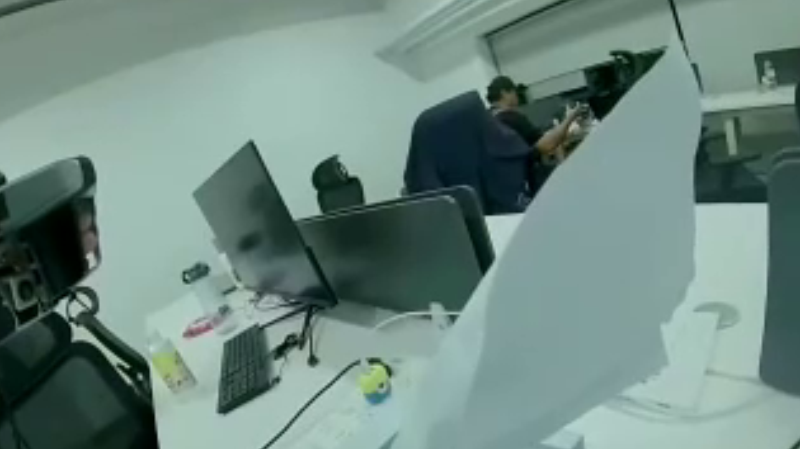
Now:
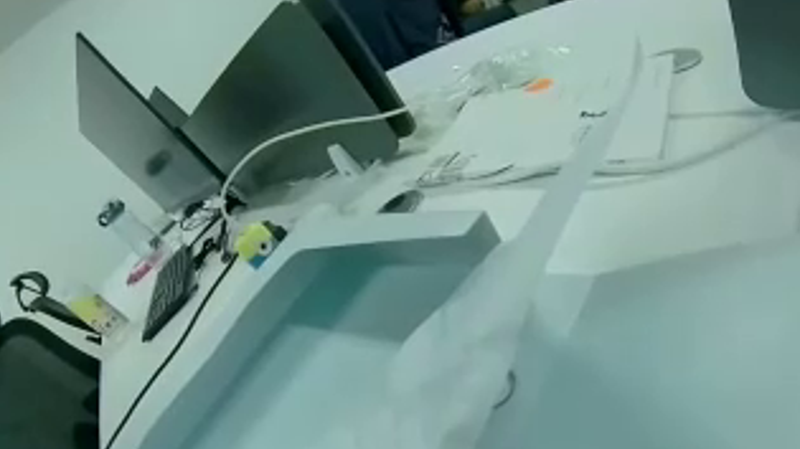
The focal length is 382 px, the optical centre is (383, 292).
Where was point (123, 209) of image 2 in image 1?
[207, 273]
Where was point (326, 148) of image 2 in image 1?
[429, 303]
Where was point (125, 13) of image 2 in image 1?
[238, 76]
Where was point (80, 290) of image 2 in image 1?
[164, 344]
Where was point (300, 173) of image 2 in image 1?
[393, 305]
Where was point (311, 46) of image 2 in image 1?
[452, 235]
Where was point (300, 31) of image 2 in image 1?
[448, 223]
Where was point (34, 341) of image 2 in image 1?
[90, 365]
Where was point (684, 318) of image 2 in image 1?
out of view
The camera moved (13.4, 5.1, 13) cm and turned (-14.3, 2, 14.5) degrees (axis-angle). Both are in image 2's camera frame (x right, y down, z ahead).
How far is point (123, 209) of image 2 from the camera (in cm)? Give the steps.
Same point in image 1: (207, 273)
Lens distortion: too large to triangulate
Estimated depth ≈ 102.9 cm
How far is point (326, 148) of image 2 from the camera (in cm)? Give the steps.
Same point in image 1: (429, 303)
Lens distortion: small
With the camera's turn undone = (429, 303) rotated by (14.3, -2, -14.5) degrees = (406, 197)
Parallax in x = 406 - 326 = 80 px
Pixels from centre = 406 - 383 = 23 px
Depth = (focal length × move right - pixels from centre × move ahead) / parallax = (382 × 13.4 - 23 × 13) / 80 = (5118.8 - 299) / 80 = 4819.8 / 80 = 60.2 cm
